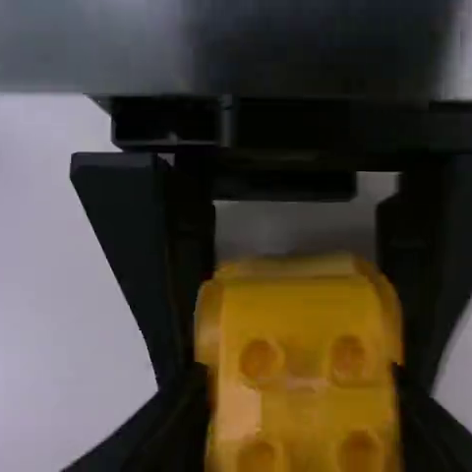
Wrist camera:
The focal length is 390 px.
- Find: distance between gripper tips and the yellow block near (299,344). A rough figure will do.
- Right now, the yellow block near (299,344) is 2 centimeters from the gripper tips.
